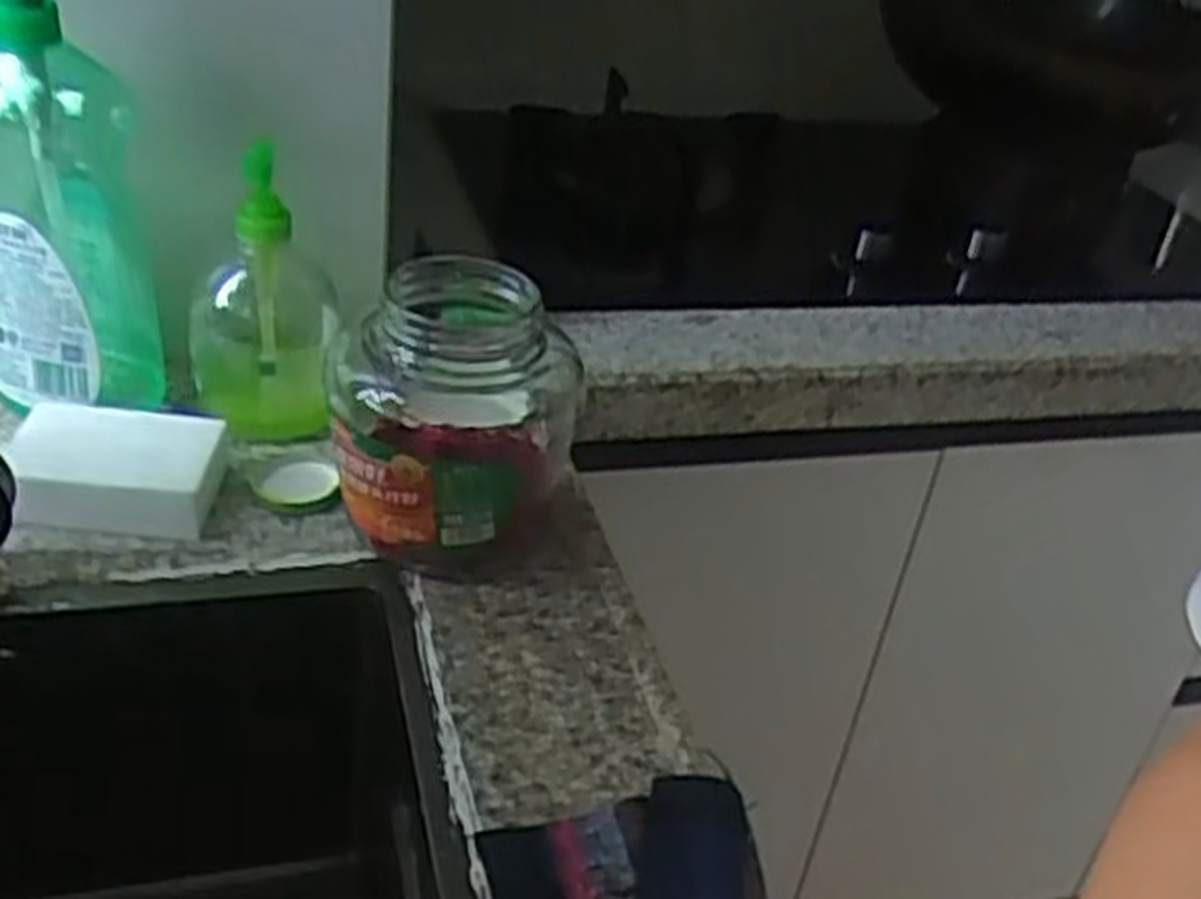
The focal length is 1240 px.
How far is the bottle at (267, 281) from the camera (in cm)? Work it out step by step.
Opposite edges: (265, 142), (265, 443)
True span ≈ 17.0 cm
Apparent span = 443 - 142 = 301 px
Depth = focal length * true span / apparent span = 1240 * 17.0 / 301 = 70.0 cm
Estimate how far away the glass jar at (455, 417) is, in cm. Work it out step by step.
Opposite edges: (455, 253), (455, 578)
True span ≈ 16.8 cm
Apparent span = 578 - 253 = 325 px
Depth = focal length * true span / apparent span = 1240 * 16.8 / 325 = 64.1 cm
